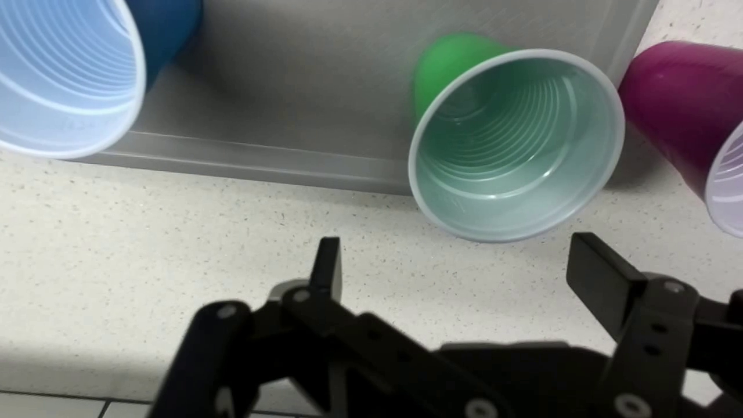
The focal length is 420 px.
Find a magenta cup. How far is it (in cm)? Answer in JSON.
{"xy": [685, 111], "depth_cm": 22.5}
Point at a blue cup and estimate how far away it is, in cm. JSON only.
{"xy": [87, 69], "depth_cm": 21.4}
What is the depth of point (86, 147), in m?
0.17
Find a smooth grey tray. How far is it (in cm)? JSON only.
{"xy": [301, 105], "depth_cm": 28.8}
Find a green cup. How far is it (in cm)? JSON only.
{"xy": [514, 145], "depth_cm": 24.8}
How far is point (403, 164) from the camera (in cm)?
31.5
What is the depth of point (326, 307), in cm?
10.6
